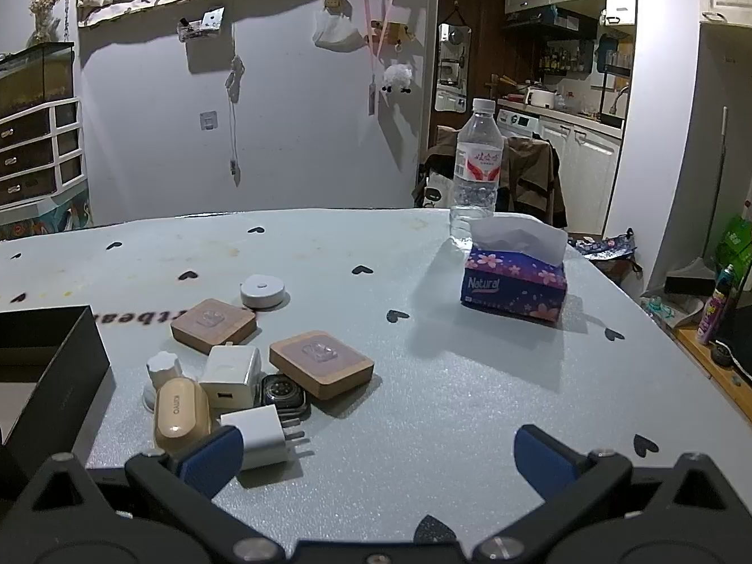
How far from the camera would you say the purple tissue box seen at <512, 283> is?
0.432 meters.
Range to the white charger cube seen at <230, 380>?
0.307 meters.
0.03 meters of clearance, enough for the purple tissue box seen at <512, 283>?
No.
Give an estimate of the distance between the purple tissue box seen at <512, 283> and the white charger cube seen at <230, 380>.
0.297 meters.
